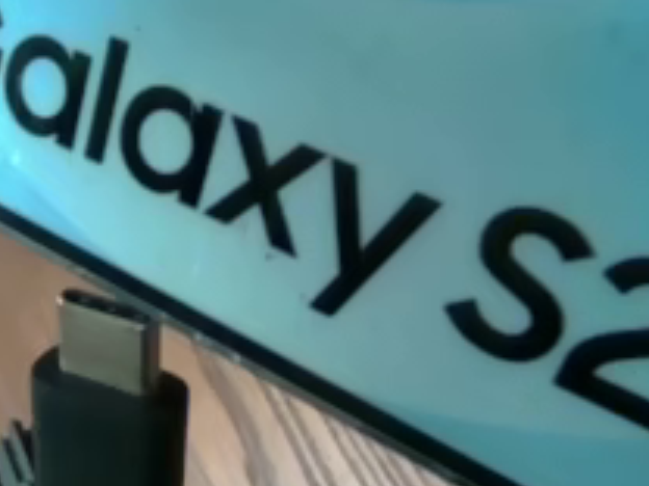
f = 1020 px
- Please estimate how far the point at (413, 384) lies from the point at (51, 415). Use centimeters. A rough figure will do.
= 3
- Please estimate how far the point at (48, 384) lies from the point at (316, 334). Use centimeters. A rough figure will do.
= 3
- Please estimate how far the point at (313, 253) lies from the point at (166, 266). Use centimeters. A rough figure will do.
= 1
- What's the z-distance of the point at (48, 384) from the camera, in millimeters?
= 80
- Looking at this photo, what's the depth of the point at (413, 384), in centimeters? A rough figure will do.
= 6
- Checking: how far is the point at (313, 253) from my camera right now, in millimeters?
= 63
